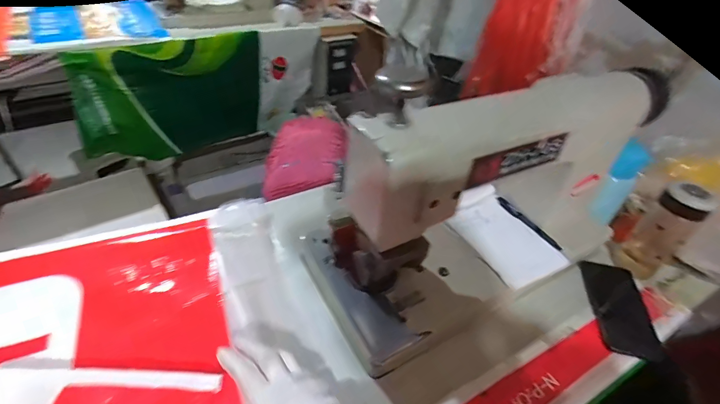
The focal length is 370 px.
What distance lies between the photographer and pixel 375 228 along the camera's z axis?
16.34 inches

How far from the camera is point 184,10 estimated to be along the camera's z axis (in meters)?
1.41

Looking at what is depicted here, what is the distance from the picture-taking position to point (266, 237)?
0.63 m

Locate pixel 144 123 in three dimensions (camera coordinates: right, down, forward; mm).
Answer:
(-866, -315, 1491)

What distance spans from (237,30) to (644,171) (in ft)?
4.49

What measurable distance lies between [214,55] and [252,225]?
41.89 inches

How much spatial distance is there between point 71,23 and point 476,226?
149.0cm

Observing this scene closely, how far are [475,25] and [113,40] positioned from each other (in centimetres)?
121.3

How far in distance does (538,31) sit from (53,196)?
165.6 cm

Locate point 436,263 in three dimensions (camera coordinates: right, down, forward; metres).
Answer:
(0.116, 0.093, 0.558)

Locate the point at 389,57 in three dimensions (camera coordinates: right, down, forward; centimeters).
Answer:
(12.9, -63.8, 163.3)

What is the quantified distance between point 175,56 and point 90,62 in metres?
0.27

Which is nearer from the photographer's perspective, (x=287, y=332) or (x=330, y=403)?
(x=330, y=403)

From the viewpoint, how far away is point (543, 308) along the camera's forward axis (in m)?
0.55

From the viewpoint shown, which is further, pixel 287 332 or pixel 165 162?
pixel 165 162

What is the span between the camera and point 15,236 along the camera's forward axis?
1.18 meters

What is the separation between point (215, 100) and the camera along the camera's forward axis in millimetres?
1579

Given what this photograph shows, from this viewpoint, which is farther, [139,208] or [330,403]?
[139,208]

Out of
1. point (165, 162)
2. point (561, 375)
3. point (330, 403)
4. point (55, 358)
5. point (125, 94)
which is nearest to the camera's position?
point (330, 403)

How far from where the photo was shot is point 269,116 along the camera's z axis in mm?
1745

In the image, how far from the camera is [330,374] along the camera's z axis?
47.7 centimetres

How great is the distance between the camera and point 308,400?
1.144ft

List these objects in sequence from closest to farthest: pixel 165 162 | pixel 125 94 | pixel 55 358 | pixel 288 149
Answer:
pixel 55 358 < pixel 288 149 < pixel 125 94 < pixel 165 162
